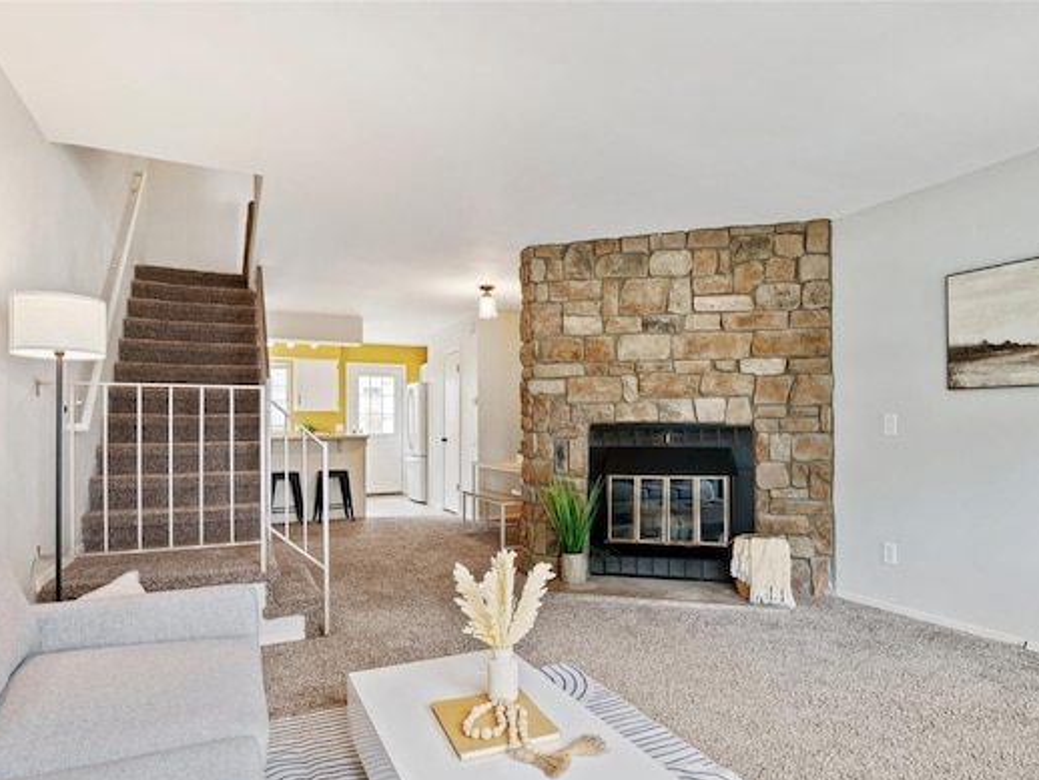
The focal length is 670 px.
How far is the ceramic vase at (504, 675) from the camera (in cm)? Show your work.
Opposite edges: (503, 648), (502, 702)
Real span ≈ 13.2 cm
Span in the image = √((503 − 502)² + (702 − 648)²) = 54 px
Depth = focal length × real span ÷ span in the image = 670 × 13.2 ÷ 54 = 163.8 cm
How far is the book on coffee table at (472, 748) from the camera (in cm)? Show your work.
Opposite edges: (444, 736), (545, 714)
Real span ≈ 25.0 cm
Span in the image = √((545 − 444)² + (736 − 714)²) = 103 px
Depth = focal length × real span ÷ span in the image = 670 × 25.0 ÷ 103 = 162.6 cm
